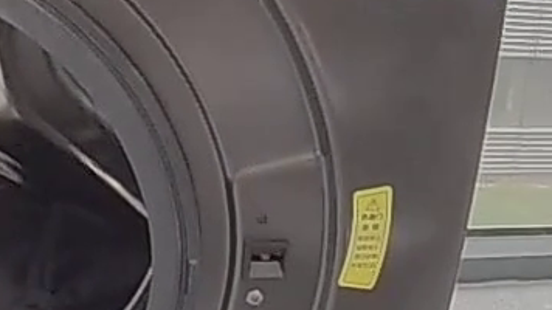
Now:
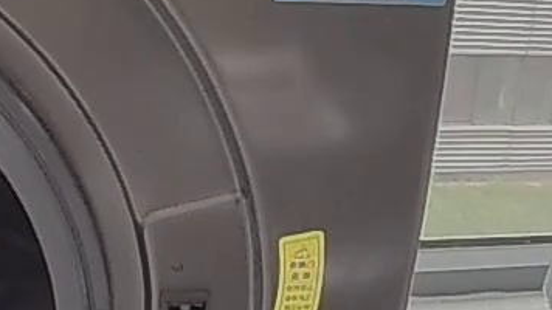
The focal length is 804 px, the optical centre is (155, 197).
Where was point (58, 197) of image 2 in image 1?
[160, 154]
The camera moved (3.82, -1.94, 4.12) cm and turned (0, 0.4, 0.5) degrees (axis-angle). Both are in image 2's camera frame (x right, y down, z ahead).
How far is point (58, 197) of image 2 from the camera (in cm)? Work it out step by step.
Match in image 1: (160, 154)
Lens distortion: small
Corrected for the turn = (160, 154) rotated by (0, -0.4, -0.5) degrees = (154, 154)
Shift in x = 154 - 58 = 96 px
Pixels from centre = 154 - 155 = -1 px
Depth = (focal length · move right - pixels from centre · move ahead) / shift = (804 · 3.82 - (-1) · 4.12) / 96 = (3071.28 - (-4.12)) / 96 = 3075.4 / 96 = 32.0 cm
